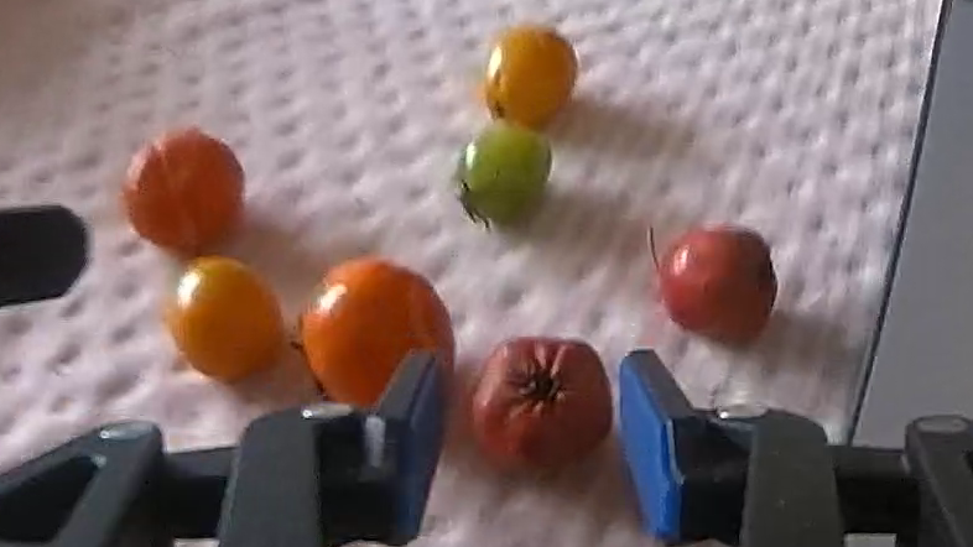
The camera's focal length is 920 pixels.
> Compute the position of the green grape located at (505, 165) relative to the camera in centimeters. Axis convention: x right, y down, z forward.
(-0.8, 0.6, 27.9)
